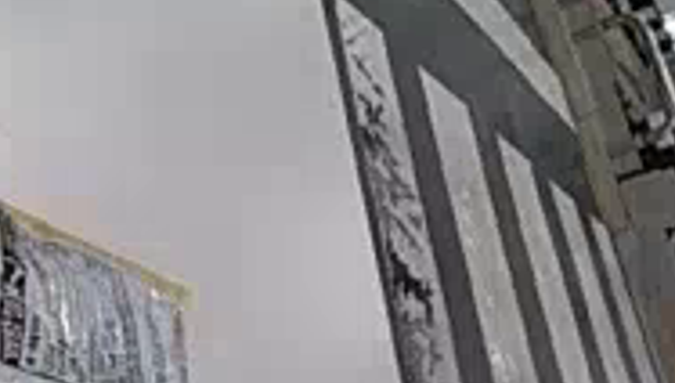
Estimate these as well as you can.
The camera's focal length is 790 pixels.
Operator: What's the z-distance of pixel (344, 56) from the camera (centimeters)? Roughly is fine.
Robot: It's about 281 cm away.
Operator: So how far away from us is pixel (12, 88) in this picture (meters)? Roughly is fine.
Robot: 0.34 m.
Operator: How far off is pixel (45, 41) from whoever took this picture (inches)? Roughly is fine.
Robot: About 14 in.
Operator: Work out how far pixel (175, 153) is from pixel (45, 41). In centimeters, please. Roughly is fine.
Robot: Best guess: 9 cm.
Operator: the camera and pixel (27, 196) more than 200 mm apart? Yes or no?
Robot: Yes
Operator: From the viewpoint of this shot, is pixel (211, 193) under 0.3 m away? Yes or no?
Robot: No
